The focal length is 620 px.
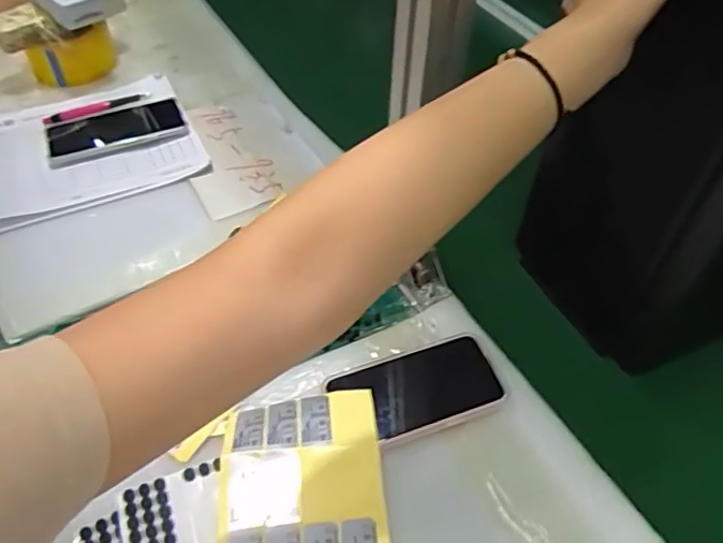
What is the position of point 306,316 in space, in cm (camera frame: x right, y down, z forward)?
(-2.6, 2.1, 29.3)

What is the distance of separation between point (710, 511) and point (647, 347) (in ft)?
0.55

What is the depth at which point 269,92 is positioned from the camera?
82.6 centimetres

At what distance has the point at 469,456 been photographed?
1.633 ft

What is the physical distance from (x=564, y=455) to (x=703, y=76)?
32.1 centimetres

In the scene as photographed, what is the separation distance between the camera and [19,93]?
2.756 feet

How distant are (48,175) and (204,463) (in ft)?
1.36

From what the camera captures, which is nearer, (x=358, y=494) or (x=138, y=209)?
(x=358, y=494)

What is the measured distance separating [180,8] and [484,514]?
88.8 cm

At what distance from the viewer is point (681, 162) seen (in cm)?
52.2

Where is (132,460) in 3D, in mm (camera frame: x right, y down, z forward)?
(-98, 81, 266)

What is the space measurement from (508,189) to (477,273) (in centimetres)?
8.4

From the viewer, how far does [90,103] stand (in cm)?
79.8

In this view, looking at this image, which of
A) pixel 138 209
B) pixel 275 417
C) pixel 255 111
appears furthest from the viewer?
pixel 255 111

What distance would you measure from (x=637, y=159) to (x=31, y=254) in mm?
620

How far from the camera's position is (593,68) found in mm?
368

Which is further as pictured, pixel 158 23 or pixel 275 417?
pixel 158 23

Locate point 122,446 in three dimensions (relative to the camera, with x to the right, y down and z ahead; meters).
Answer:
(-0.098, 0.072, 0.254)

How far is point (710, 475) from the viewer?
584 millimetres

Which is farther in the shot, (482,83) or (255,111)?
(255,111)

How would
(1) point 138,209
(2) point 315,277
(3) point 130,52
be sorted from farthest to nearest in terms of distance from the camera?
(3) point 130,52, (1) point 138,209, (2) point 315,277

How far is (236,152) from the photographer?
750mm

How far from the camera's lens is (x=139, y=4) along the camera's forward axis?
3.299 ft
